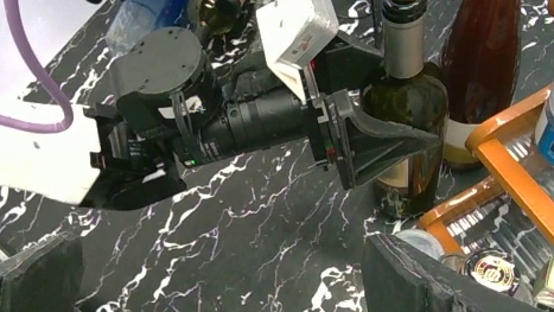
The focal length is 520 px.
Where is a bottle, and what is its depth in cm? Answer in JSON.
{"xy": [481, 51], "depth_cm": 42.1}
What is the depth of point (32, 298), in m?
0.11
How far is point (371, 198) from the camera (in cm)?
59.2
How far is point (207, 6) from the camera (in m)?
0.69
